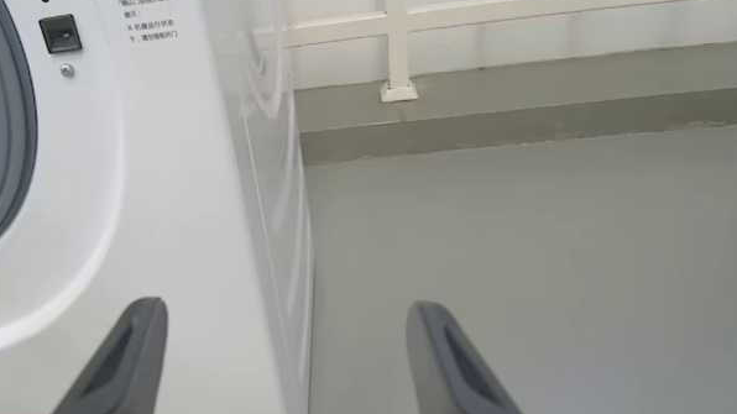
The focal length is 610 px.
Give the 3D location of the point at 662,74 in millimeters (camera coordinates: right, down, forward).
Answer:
(537, -244, 1221)

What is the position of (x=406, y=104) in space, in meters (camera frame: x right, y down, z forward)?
(0.070, -0.195, 1.197)

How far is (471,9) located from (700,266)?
58.2 cm

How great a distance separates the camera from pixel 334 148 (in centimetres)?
115.0

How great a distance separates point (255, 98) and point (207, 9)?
0.405 feet

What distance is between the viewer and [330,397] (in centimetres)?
67.8

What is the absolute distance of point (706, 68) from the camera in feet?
4.045

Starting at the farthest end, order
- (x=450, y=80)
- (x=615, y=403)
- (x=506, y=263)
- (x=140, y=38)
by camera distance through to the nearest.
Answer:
1. (x=450, y=80)
2. (x=506, y=263)
3. (x=615, y=403)
4. (x=140, y=38)

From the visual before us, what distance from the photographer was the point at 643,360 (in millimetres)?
706

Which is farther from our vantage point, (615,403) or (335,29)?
(335,29)

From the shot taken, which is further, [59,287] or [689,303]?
[689,303]

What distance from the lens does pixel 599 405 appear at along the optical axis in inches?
25.97

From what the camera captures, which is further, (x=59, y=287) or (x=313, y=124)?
(x=313, y=124)

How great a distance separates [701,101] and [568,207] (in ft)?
1.215

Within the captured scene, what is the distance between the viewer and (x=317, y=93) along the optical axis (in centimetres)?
125.9

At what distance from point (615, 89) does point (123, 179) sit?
101.2 centimetres

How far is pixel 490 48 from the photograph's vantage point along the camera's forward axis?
4.205 ft

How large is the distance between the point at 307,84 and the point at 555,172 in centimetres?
50.5

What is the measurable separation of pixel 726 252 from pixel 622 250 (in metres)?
0.121

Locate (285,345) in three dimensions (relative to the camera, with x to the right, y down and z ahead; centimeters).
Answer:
(-7.0, 11.8, 50.9)

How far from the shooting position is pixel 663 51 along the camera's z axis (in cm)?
131.9

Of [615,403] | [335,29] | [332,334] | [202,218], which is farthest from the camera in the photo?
[335,29]

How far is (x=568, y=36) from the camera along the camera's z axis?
1.288m
